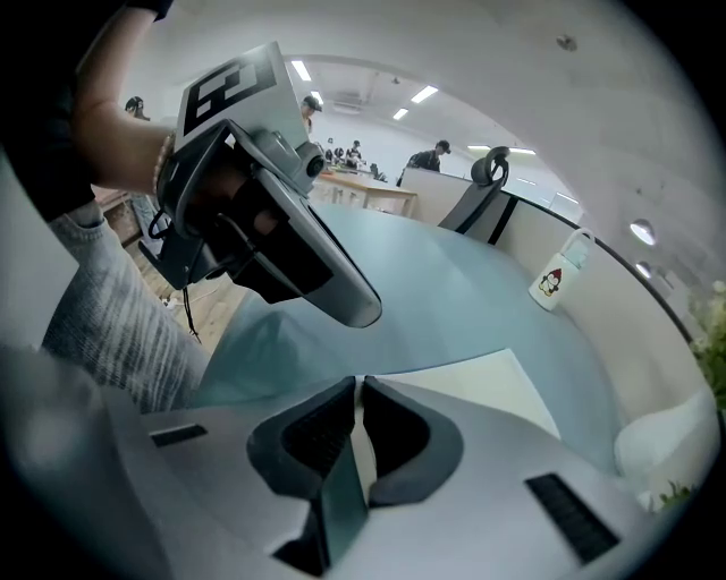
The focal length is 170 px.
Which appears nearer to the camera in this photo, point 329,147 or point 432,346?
point 432,346

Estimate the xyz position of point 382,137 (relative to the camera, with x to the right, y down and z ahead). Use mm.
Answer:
(569, -4210, 3618)

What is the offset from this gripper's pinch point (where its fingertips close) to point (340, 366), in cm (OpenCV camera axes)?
(-1.0, 0.5, 2.5)

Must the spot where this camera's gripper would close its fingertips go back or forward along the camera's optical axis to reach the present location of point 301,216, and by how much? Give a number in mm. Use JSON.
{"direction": "back", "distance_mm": 22}

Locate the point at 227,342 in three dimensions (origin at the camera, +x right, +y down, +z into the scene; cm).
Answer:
(-11.5, 4.1, 12.2)

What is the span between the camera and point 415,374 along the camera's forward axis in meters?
0.134

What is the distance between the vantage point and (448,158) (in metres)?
3.613

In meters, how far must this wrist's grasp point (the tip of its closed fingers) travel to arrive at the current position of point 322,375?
0.030

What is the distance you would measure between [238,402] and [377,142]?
5560 mm

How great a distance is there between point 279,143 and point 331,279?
0.100 m

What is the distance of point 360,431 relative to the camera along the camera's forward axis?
9.4 centimetres

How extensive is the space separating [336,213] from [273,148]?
0.371 metres

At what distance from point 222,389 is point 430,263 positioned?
0.341m

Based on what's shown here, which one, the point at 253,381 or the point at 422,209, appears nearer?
the point at 253,381

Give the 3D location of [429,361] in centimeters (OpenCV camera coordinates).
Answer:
(6.4, 6.4, 14.9)

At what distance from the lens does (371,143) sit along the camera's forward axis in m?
3.742

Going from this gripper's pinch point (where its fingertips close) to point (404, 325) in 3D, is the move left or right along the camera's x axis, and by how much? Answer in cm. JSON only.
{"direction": "right", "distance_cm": 5.3}

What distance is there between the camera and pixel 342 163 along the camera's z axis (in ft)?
12.152

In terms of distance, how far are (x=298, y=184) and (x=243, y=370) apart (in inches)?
6.18

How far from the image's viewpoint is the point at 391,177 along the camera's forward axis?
13.863 ft

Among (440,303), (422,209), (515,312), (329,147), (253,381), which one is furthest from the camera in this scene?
(329,147)

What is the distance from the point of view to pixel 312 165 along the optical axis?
12.2cm

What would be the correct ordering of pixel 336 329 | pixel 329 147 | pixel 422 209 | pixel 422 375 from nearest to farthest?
1. pixel 422 375
2. pixel 336 329
3. pixel 422 209
4. pixel 329 147

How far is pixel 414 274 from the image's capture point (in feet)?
0.865

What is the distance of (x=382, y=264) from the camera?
267mm

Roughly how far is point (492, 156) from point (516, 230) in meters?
0.318

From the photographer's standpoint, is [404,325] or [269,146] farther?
[404,325]
